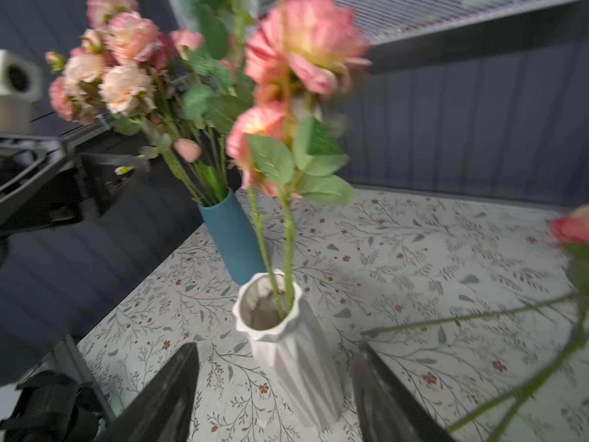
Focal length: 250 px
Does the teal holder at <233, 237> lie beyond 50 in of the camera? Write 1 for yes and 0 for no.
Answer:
0
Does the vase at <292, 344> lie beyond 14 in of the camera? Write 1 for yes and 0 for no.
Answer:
0
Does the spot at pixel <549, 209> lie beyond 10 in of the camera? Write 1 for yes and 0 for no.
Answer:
1
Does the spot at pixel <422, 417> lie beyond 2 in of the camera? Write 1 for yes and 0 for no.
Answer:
1
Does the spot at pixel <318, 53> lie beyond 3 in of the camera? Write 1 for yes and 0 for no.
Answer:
1
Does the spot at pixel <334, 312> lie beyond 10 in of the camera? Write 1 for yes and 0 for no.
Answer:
1
